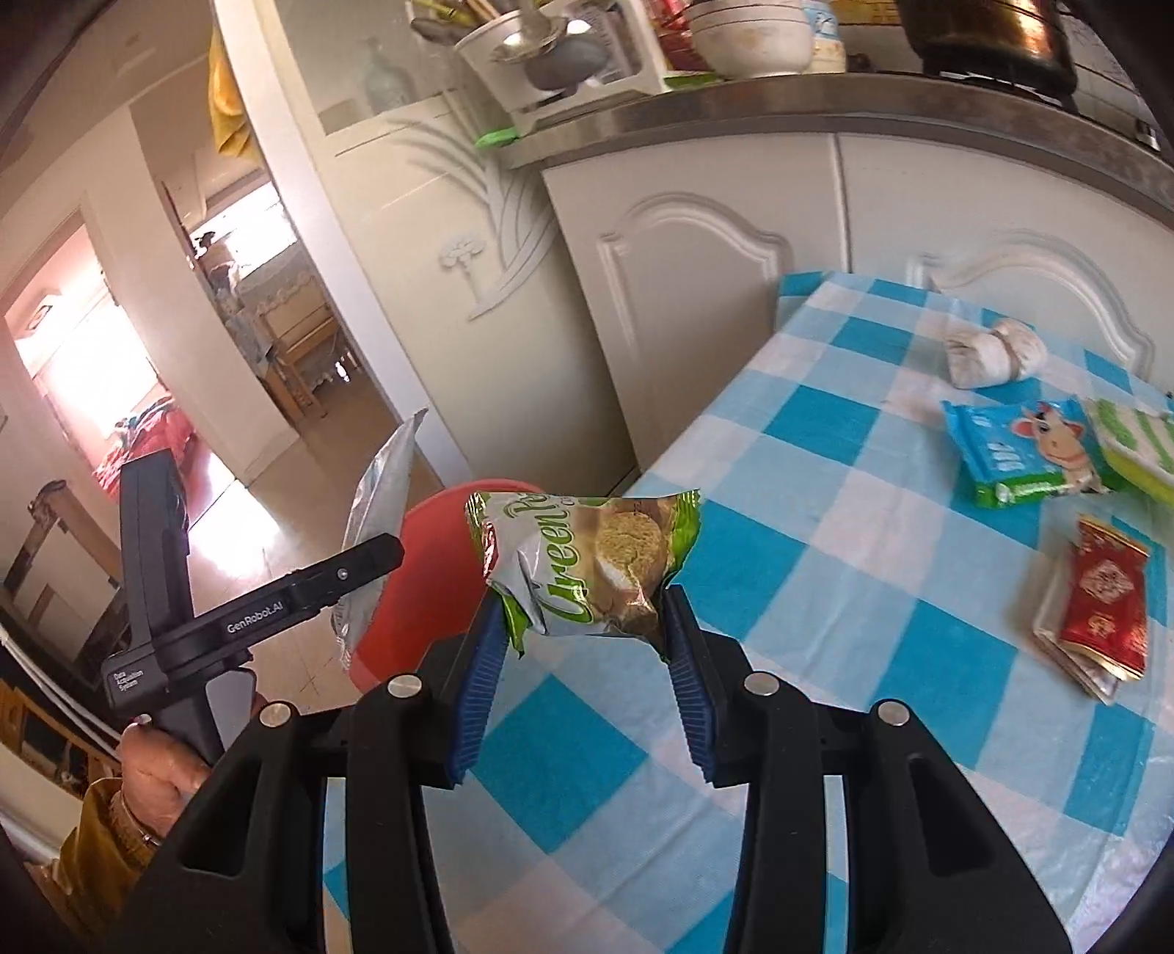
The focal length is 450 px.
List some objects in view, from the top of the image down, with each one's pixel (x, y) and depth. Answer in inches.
- wooden chair: [297, 325], 74.2 in
- red plastic bucket: [436, 591], 18.0 in

